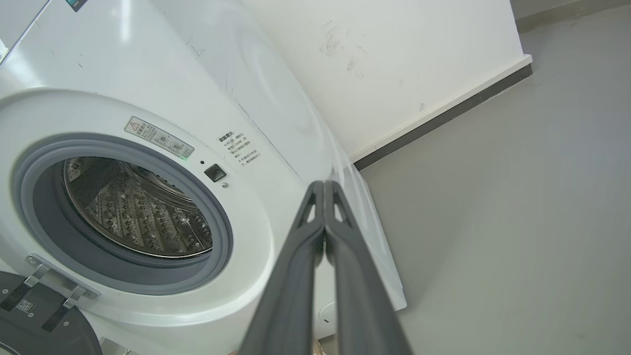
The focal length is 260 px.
- the spot at pixel (554, 282) depth (m): 0.45
- nearer item, the white wall at (407, 54) vs the spot at pixel (234, 56): spot at pixel (234, 56)
- nearer of the spot at pixel (443, 2) and the spot at pixel (524, 192): spot at pixel (524, 192)
